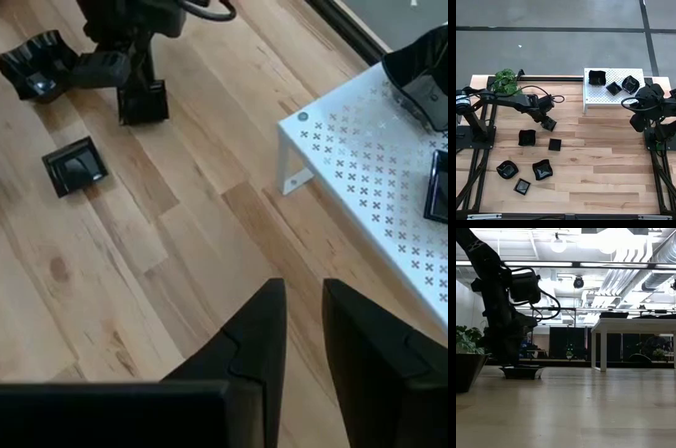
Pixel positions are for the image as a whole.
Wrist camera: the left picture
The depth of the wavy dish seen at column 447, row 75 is 13.5 in.
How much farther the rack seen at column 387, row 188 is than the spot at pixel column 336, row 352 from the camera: 9.4 in.
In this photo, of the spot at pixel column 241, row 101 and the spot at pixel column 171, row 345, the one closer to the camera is the spot at pixel column 171, row 345.
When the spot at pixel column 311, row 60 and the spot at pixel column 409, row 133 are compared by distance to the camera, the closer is the spot at pixel column 409, row 133.
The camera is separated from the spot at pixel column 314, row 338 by 16.7 in.
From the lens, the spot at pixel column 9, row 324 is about 18.1 in away.
